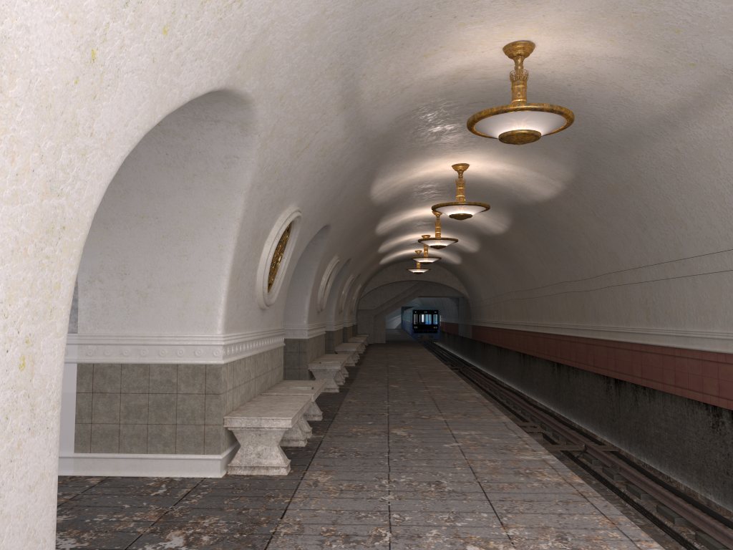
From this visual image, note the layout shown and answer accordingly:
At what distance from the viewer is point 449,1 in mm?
5002

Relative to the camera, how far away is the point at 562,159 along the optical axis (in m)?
9.38

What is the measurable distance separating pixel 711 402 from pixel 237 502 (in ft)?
20.8

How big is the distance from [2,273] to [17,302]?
0.52 ft

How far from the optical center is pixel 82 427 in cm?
556

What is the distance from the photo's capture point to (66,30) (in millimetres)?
2299

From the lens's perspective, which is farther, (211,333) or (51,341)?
(211,333)

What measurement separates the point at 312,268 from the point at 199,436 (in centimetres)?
609

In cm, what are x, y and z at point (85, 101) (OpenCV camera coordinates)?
(-115, -71, 259)

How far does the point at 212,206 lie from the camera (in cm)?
536

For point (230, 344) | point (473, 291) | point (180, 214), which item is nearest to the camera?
point (180, 214)

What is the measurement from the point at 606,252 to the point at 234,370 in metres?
7.48

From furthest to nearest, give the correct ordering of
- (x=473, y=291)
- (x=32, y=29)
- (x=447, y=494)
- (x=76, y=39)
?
1. (x=473, y=291)
2. (x=447, y=494)
3. (x=76, y=39)
4. (x=32, y=29)

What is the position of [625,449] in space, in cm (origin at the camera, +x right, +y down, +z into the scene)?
(460, 310, 1127)

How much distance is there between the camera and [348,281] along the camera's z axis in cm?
1885

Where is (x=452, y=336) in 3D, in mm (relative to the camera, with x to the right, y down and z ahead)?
(5524, 3965, 40654)

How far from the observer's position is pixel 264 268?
6695 mm

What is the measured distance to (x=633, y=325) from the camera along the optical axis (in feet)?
34.8

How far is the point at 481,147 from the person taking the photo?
9.80 metres

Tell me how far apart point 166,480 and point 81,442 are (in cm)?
87

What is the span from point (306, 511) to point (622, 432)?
28.2 ft

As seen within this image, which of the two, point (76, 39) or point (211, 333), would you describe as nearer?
point (76, 39)

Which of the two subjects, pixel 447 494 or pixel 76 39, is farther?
pixel 447 494
